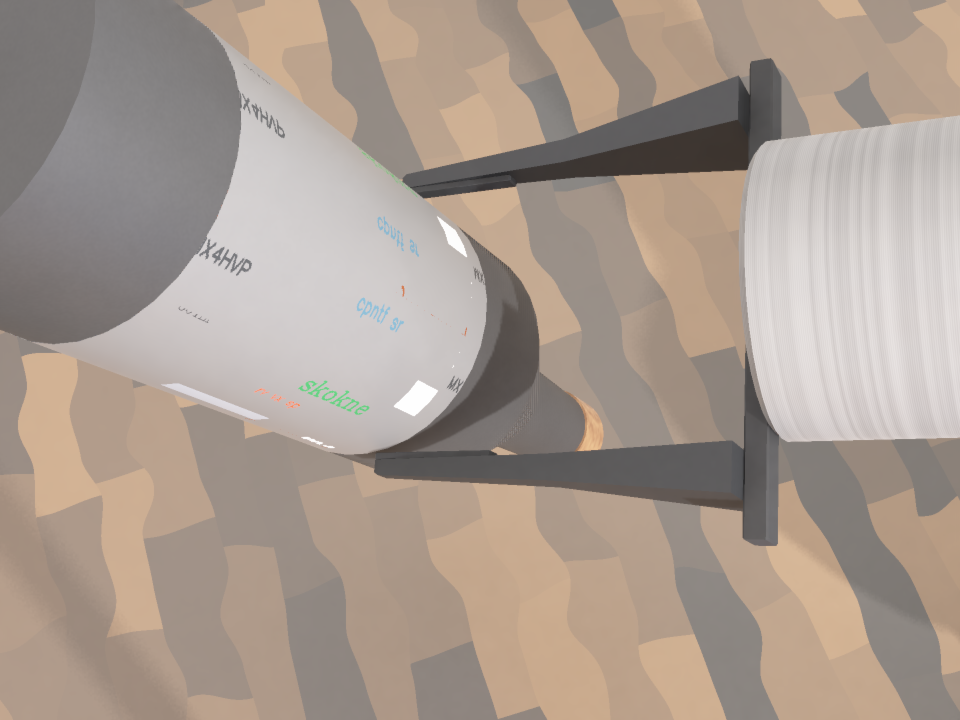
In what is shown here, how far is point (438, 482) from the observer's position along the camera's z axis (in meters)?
0.57

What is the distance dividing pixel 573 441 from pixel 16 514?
27.9 cm

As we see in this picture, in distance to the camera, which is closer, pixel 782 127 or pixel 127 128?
pixel 127 128

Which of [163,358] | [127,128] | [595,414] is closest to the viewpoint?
[127,128]

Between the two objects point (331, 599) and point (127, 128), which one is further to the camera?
point (331, 599)

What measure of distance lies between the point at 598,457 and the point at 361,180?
0.09 m

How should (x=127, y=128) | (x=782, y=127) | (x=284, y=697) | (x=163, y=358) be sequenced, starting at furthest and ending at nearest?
1. (x=782, y=127)
2. (x=284, y=697)
3. (x=163, y=358)
4. (x=127, y=128)

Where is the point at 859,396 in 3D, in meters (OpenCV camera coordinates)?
(0.082, 0.008, 0.262)

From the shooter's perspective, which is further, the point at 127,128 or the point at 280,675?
the point at 280,675

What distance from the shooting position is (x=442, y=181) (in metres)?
0.35

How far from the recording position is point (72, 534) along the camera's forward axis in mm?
561

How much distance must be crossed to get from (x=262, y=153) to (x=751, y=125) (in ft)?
0.42

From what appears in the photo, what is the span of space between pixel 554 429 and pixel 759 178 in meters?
0.18

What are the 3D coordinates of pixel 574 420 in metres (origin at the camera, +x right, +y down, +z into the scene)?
(0.035, 0.022, 0.446)

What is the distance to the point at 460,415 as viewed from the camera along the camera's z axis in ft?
1.10

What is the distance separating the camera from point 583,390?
1.964ft

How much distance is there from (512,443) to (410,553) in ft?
0.50

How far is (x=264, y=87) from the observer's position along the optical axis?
0.25 metres

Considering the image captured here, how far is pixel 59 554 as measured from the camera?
1.824 feet

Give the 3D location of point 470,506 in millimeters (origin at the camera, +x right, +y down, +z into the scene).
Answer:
(-4, 68, 568)

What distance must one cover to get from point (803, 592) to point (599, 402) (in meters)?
0.13

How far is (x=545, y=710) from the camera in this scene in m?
0.52

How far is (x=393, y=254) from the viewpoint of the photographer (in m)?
0.29
